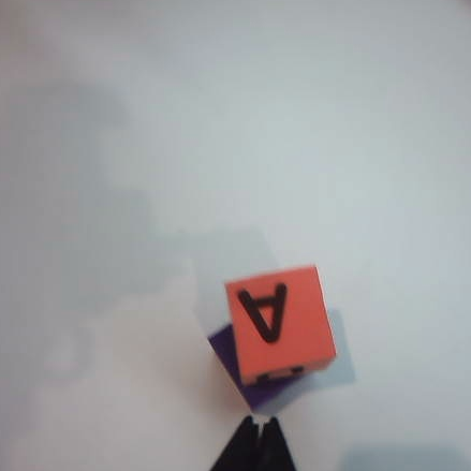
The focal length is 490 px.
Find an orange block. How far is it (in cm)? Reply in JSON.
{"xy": [283, 335], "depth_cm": 25.1}
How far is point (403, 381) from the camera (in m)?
0.349
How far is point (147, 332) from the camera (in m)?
0.343
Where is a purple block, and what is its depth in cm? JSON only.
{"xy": [256, 394], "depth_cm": 31.6}
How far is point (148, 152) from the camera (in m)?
0.386
